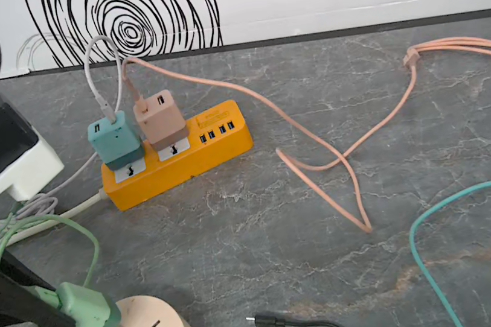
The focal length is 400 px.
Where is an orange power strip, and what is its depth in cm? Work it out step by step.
Pixel: (217, 139)
Edge pixels: (105, 191), (245, 121)
Span in pixels = sqrt((245 - 105)^2 + (191 - 121)^2) = 157 px
Actual span: about 15.6 cm
Distance = focal length * actual span / span in pixels = 400 * 15.6 / 157 = 39.7 cm
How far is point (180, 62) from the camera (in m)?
0.566
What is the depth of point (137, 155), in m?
0.417
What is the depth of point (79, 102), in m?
0.581
